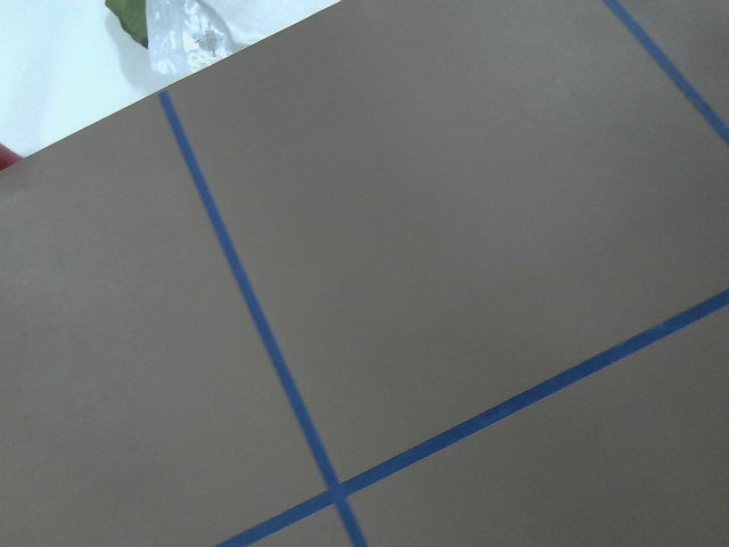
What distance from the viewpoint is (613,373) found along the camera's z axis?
380mm

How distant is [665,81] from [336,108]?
27.9 cm

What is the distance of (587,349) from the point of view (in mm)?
388

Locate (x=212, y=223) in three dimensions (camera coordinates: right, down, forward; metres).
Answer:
(-0.133, -0.046, 0.461)

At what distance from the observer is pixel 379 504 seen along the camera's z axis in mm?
379

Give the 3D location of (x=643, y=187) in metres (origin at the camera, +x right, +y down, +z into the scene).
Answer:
(0.219, -0.070, 0.417)

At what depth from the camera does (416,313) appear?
1.358 ft

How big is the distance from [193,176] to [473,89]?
10.25 inches

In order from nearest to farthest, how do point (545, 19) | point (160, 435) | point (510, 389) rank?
point (510, 389) < point (160, 435) < point (545, 19)

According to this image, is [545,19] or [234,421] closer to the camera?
[234,421]

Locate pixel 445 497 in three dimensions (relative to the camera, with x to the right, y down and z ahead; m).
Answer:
(0.057, 0.156, 0.374)

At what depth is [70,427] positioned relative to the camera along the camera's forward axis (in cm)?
42.7

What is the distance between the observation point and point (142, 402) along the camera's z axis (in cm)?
42.4

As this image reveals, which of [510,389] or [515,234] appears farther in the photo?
[515,234]

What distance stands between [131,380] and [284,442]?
13.9cm

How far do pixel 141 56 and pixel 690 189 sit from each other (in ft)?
1.920

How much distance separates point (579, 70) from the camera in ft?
1.491

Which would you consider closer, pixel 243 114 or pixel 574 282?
pixel 574 282

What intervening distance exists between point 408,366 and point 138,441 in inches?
8.66

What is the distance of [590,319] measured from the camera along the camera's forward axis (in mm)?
394

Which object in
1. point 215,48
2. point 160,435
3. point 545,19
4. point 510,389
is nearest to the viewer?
point 510,389

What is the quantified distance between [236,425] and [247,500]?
5.5 cm

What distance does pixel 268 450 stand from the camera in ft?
1.312
